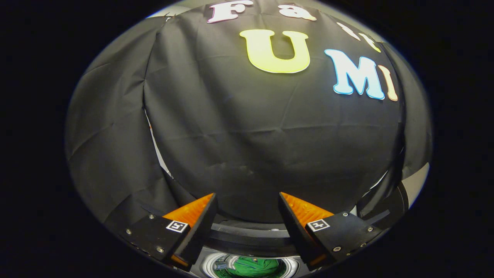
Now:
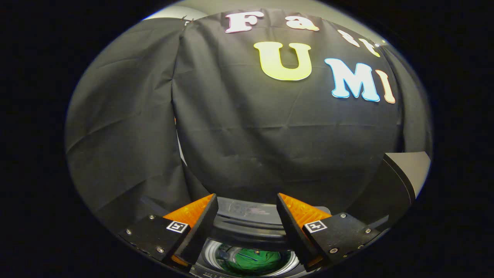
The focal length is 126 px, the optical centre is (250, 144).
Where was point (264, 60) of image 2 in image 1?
[252, 50]
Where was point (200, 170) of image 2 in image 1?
[185, 180]
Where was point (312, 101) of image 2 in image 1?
[311, 98]
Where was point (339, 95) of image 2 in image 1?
[341, 91]
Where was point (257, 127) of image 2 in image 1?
[245, 131]
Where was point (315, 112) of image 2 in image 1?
[315, 111]
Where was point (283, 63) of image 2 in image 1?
[276, 53]
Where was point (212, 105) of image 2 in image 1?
[189, 108]
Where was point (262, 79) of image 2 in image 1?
[249, 72]
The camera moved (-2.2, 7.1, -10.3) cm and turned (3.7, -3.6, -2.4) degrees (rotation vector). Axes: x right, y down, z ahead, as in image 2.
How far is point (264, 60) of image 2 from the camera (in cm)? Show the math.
Same point in image 1: (252, 50)
Lens distortion: too large to triangulate
Estimated depth ≈ 53.0 cm
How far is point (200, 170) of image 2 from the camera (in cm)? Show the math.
Same point in image 1: (185, 180)
Lens distortion: too large to triangulate
Estimated depth ≈ 70.3 cm
